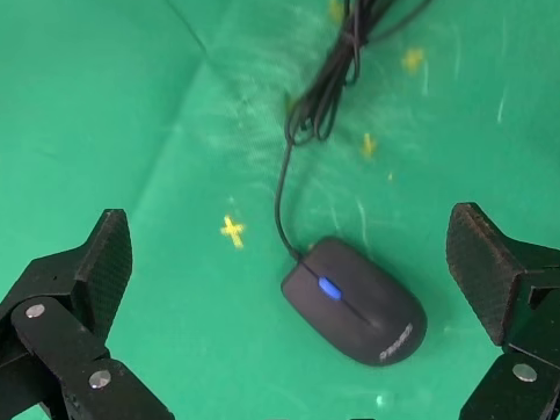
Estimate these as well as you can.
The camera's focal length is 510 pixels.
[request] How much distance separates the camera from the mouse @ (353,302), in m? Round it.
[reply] 0.33
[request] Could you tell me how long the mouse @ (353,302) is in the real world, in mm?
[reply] 96
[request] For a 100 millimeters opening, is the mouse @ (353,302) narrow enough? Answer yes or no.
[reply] Yes.
